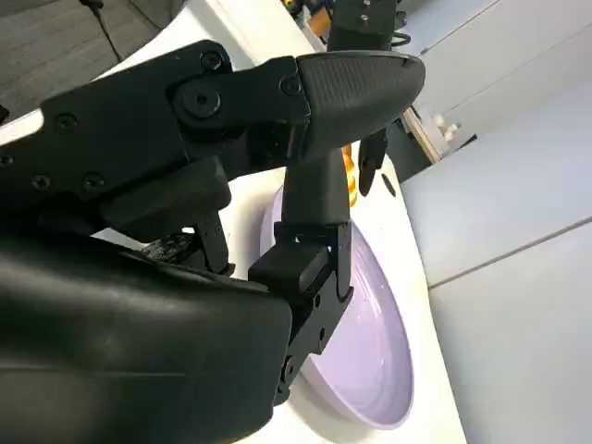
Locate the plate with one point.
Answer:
[370,371]

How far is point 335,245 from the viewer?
4.81 inches
